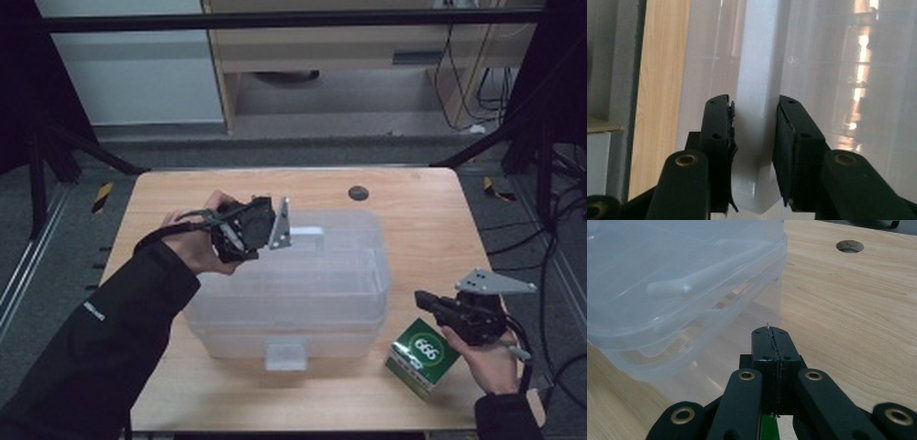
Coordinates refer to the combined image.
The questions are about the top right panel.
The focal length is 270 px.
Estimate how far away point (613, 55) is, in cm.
159.0
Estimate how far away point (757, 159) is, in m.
0.104
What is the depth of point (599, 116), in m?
1.668
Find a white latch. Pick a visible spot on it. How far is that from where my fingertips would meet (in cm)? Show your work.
Where the fingertips would meet: at (746, 119), depth ≈ 11.4 cm
White latch: at (757, 88), depth ≈ 10.4 cm
Forward = object depth - fingertip depth = 10.4 - 11.4 = -1.0 cm
Right of the fingertips ≈ 0.3 cm
Down from the fingertips ≈ -1.2 cm
Total distance = sqrt(forward^2 + right^2 + down^2) = sqrt((-1.0)^2 + 0.3^2 + (-1.2)^2) = 1.6 cm
